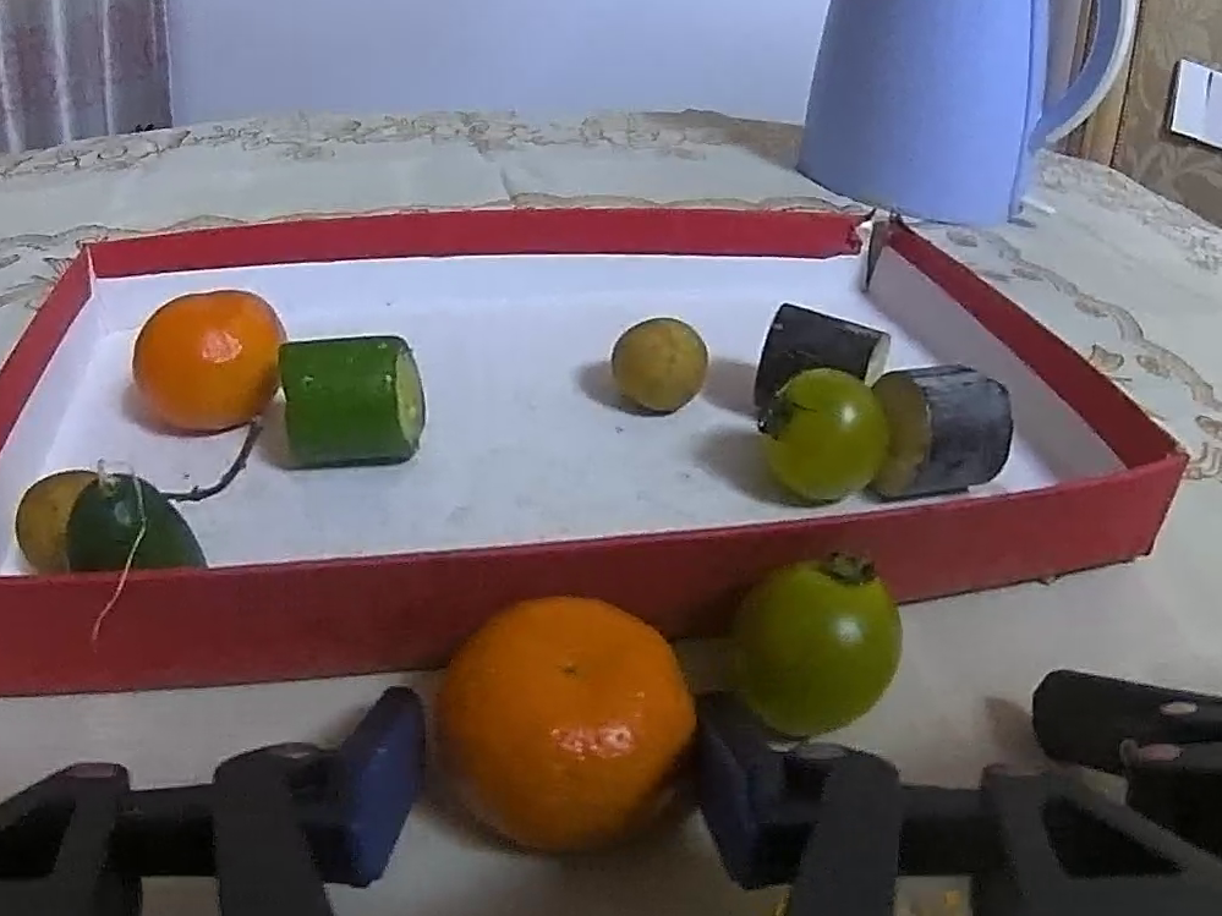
Edge to edge, the orange spans 3.9 cm.
